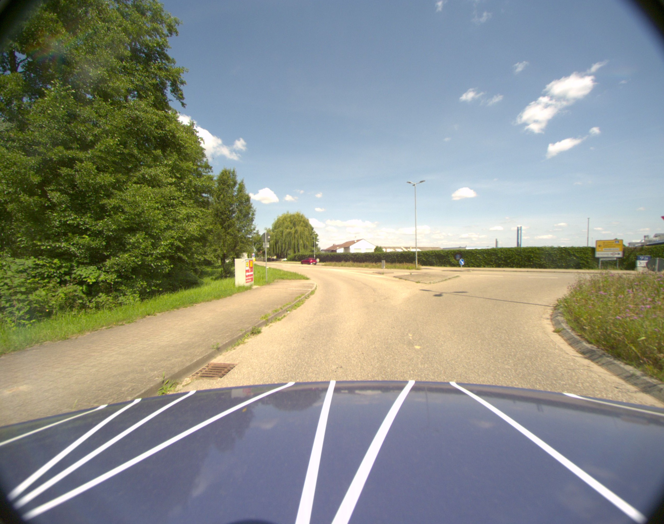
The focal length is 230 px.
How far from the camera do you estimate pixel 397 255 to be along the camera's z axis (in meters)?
38.7

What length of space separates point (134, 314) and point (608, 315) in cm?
1082

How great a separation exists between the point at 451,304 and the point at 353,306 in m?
3.42

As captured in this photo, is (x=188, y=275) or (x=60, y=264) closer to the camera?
(x=60, y=264)

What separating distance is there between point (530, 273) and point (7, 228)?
98.3 feet

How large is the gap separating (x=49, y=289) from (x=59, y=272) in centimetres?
88

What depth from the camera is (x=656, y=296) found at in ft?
15.3

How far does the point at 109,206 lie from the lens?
7.28m

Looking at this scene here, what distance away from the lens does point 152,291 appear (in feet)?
35.2

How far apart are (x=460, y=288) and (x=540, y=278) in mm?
8420

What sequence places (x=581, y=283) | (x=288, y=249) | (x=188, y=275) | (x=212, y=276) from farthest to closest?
1. (x=288, y=249)
2. (x=212, y=276)
3. (x=188, y=275)
4. (x=581, y=283)

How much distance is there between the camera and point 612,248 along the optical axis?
75.3 feet

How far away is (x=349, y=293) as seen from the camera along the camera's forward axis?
1127 cm

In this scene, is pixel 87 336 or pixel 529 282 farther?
pixel 529 282

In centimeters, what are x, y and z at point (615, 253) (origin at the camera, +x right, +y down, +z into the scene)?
(2772, -112, 2286)

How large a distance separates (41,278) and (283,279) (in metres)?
12.4

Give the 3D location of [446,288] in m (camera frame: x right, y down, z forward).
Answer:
(5.72, 1.23, 11.81)

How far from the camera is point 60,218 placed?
698cm

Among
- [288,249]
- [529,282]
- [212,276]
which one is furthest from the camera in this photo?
[288,249]

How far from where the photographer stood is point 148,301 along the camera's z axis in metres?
8.93

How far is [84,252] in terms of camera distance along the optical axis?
740 centimetres

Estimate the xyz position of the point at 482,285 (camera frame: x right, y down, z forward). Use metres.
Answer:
(8.36, 1.15, 13.06)

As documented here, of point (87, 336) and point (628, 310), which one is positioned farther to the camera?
point (87, 336)
